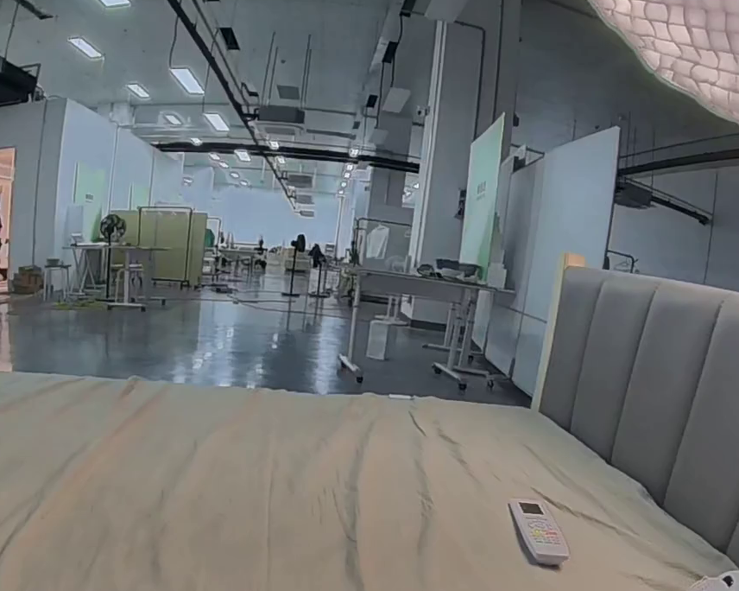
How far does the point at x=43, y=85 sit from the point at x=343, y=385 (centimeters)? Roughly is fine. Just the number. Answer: 682
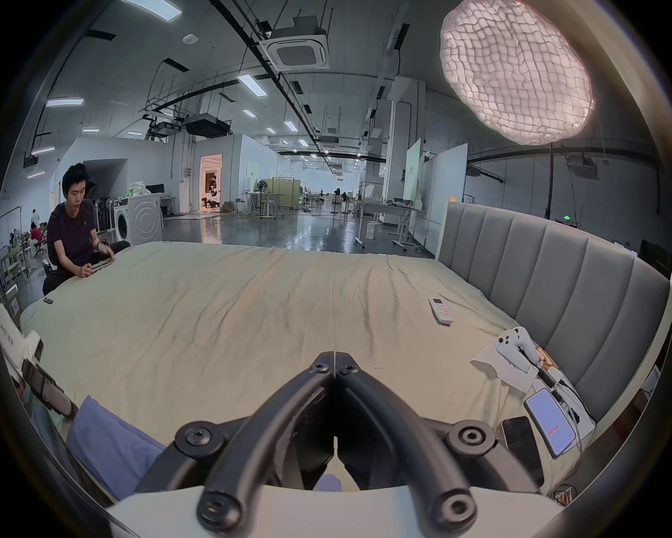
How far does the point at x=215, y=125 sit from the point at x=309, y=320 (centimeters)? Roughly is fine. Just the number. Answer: 748
